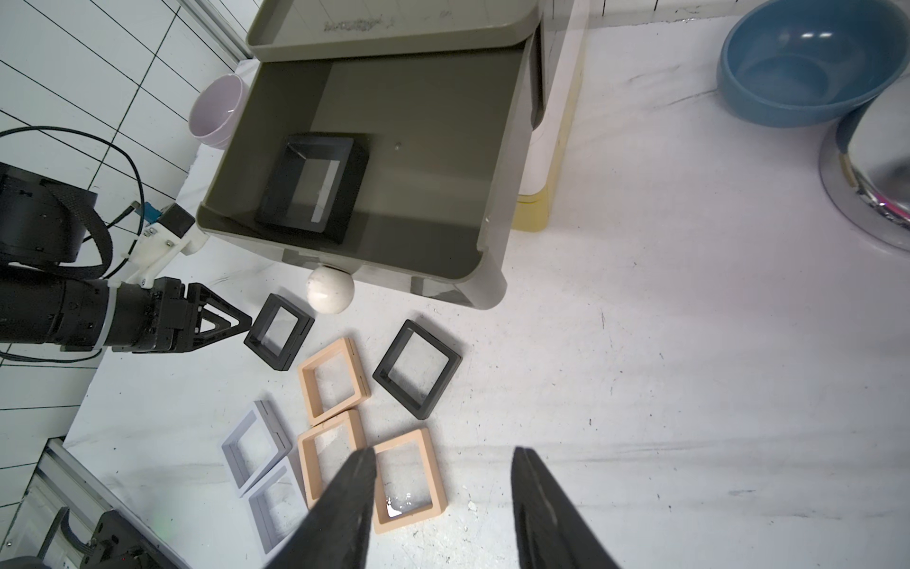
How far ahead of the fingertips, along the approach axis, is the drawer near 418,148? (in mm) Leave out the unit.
180
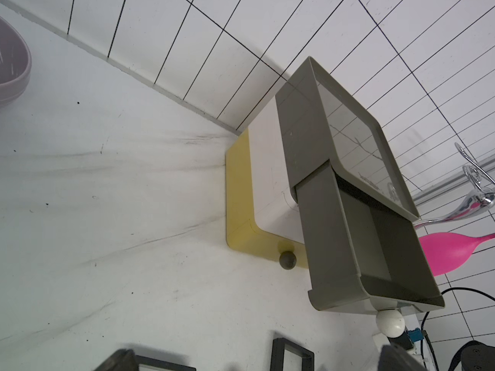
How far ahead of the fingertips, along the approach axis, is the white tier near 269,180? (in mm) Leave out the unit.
266
